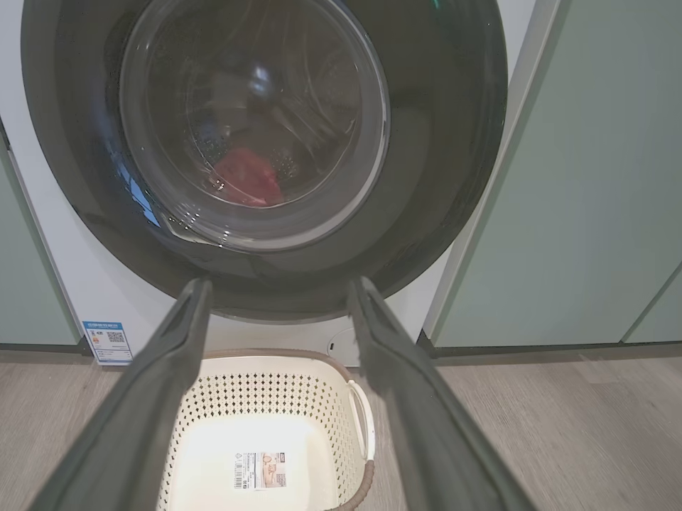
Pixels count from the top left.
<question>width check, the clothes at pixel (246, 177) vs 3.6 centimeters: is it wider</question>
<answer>yes</answer>
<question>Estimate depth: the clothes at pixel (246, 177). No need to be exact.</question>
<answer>19 inches</answer>
